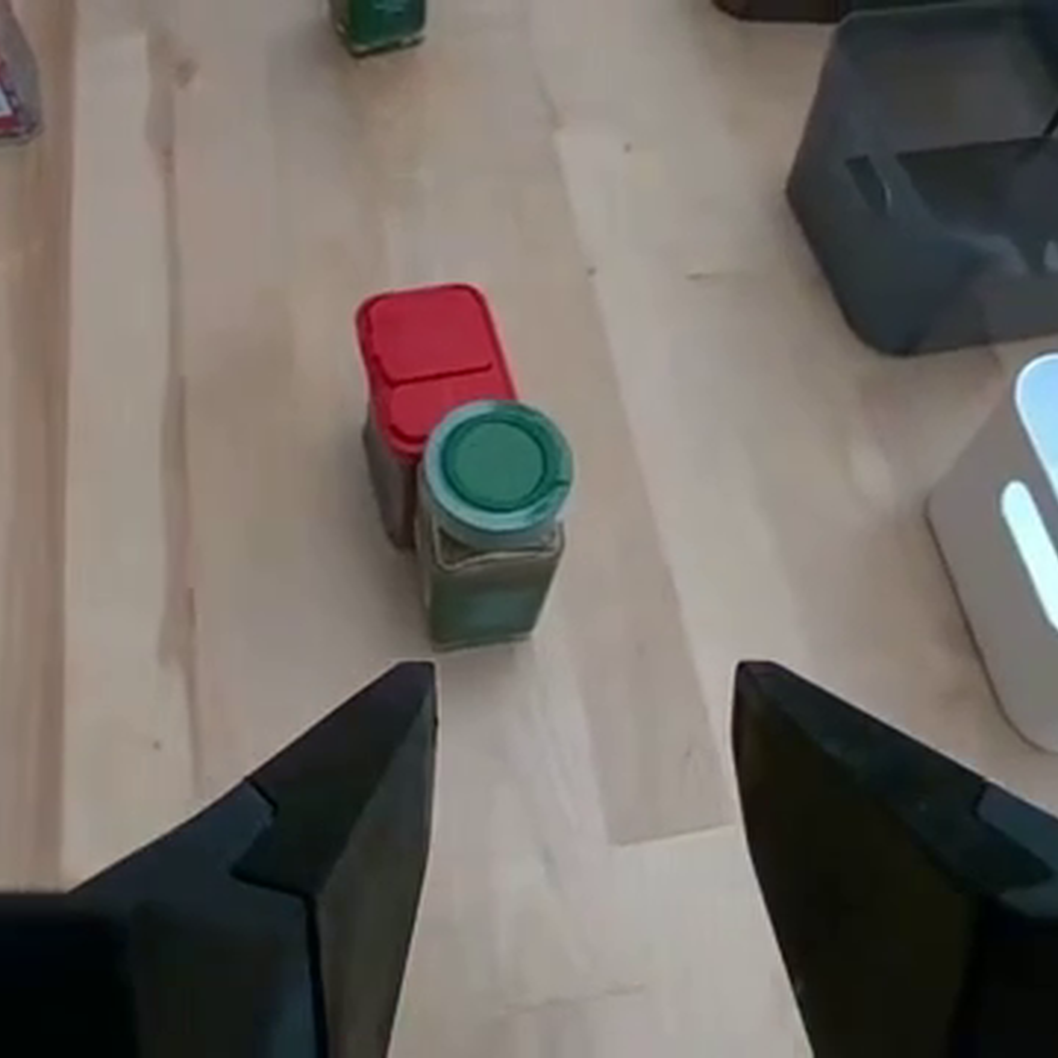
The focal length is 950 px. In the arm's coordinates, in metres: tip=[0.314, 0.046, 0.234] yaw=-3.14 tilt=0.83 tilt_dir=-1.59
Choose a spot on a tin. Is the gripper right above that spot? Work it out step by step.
Tin: pixel (427, 371)
Spot straight below the gripper: (503, 907)
Gap right in the picture ≈ -0.030 m
Gap up in the picture ≈ 0.160 m
Picture right, in the arm's axes = (cos(yaw), sin(yaw)) = (cos(-3.14), sin(-3.14)) = (-1.000, -0.002)
Picture up, in the arm's axes = (-sin(yaw), cos(yaw)) = (0.002, -1.000)
Move = gap right × picture right + gap up × picture up = -0.030 × (-1.000, -0.002) + 0.160 × (0.002, -1.000) = (0.030, -0.160) m
New position = tip + move = (0.314, 0.046) + (0.030, -0.160) = (0.344, -0.114) m
Distance to move = √(0.030² + (-0.160)²) = 0.163 m
Lined up (within 0.02 m)? 0.163 ≥ 0.02, so no
